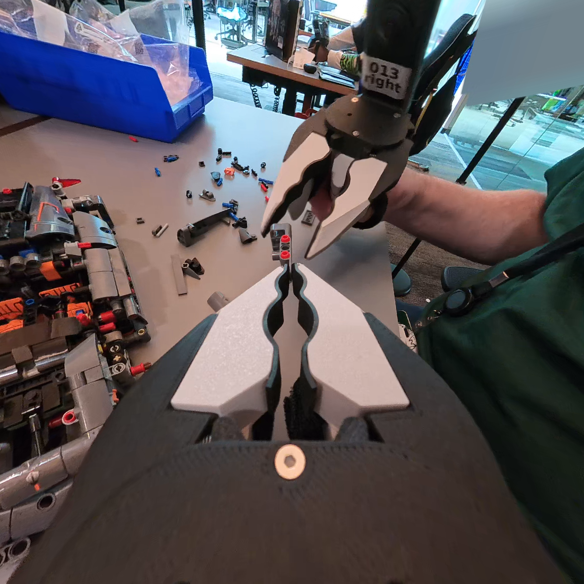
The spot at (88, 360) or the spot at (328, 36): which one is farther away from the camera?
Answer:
the spot at (328, 36)
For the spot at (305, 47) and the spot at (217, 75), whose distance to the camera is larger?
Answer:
the spot at (217, 75)
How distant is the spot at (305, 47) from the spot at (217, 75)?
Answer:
about 263.6 cm
